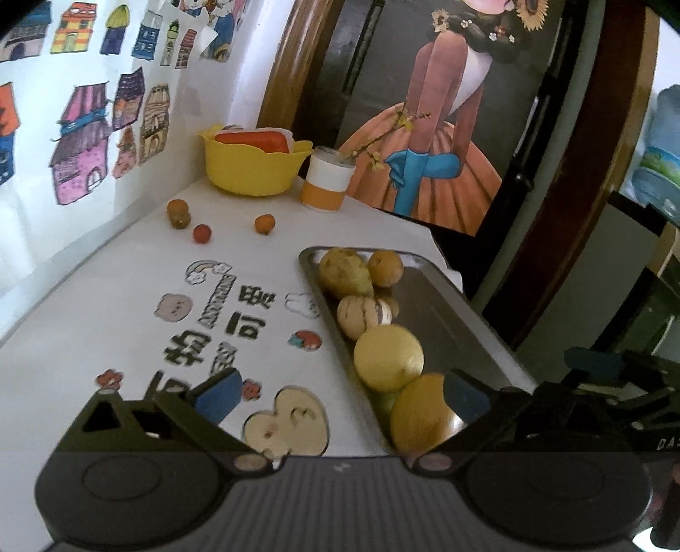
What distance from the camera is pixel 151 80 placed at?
247 mm

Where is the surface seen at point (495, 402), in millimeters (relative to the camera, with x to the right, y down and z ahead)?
(49, 35, 89)

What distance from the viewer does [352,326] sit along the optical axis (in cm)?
28.3

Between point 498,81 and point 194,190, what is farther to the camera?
point 498,81

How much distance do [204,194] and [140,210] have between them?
0.142m

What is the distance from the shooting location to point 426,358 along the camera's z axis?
305 mm

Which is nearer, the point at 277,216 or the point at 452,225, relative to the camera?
the point at 277,216

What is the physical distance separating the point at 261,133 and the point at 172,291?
33.1 cm

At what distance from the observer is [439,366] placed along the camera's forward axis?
30.1cm

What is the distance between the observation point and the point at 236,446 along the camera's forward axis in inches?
2.64

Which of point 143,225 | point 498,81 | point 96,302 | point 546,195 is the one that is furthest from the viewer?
point 546,195

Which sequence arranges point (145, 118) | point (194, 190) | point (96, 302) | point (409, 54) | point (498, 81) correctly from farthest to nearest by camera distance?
1. point (498, 81)
2. point (409, 54)
3. point (194, 190)
4. point (145, 118)
5. point (96, 302)

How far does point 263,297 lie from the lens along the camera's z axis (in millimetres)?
314

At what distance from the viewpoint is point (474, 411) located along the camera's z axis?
0.105 metres

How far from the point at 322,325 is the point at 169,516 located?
0.270 meters

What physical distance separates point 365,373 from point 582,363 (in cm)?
18.3

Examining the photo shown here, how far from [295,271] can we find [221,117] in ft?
1.374

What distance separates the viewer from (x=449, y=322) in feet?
1.215

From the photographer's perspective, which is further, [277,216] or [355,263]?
[277,216]

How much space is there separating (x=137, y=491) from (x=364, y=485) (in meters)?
0.044

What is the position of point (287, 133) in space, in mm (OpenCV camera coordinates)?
(-91, -265, 463)

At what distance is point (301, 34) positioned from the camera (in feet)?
1.545

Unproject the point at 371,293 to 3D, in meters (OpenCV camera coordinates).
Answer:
(0.031, -0.002, 0.335)
